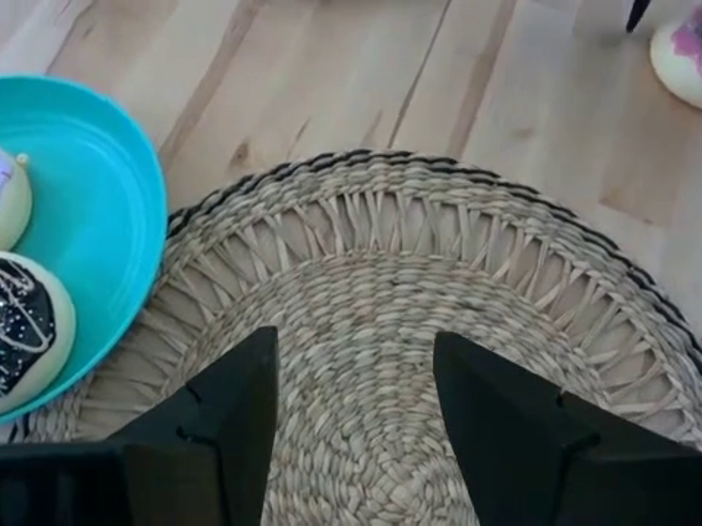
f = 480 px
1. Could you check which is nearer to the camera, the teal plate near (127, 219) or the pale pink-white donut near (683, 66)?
the teal plate
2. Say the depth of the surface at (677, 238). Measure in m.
0.297 m
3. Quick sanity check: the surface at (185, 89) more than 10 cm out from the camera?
yes
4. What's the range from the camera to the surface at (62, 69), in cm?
29.1 cm
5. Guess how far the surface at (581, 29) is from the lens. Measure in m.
0.338 m
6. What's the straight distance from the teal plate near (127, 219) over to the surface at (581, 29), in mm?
327 mm
